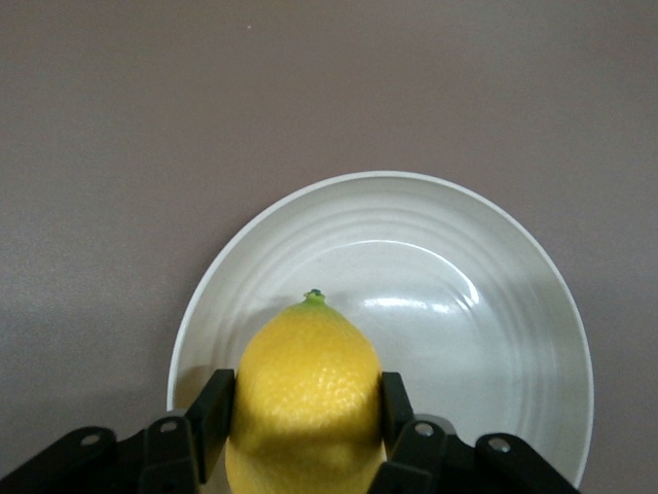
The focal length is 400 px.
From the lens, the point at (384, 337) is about 20 cm away.
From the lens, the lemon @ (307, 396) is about 13 cm away.
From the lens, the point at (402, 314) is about 20 cm away.
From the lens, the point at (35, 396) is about 17 cm away.
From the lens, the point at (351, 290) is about 20 cm away.
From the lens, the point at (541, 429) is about 20 cm away.
